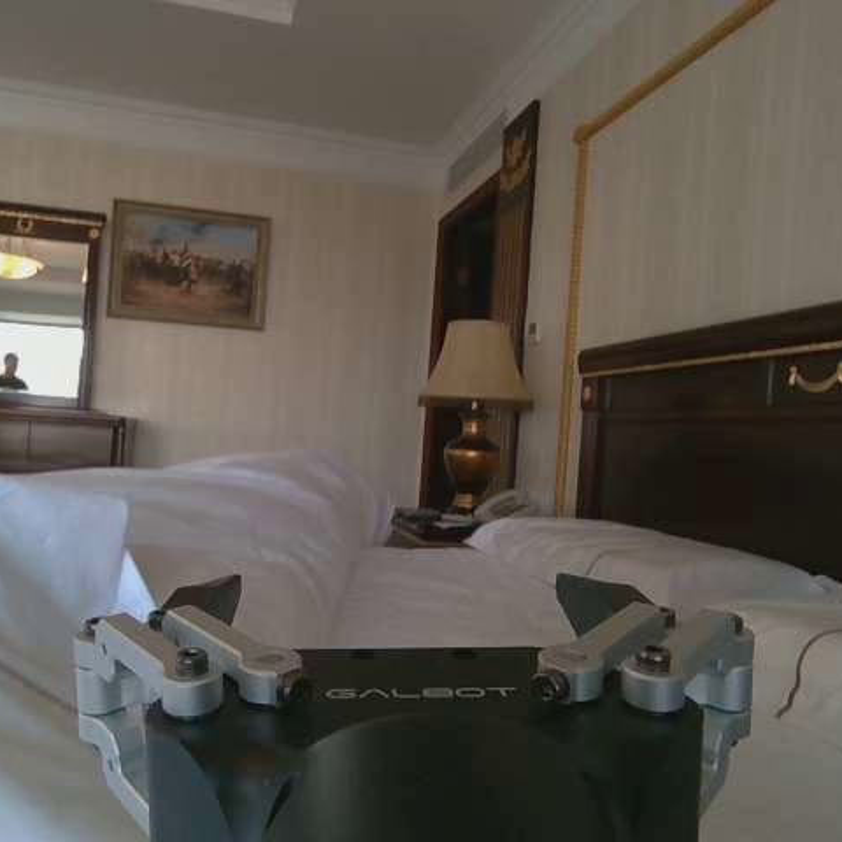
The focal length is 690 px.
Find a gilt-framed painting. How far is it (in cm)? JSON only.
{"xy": [186, 264], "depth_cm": 354.3}
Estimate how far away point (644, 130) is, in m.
2.043
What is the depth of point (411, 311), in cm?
382.0
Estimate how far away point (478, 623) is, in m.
1.164
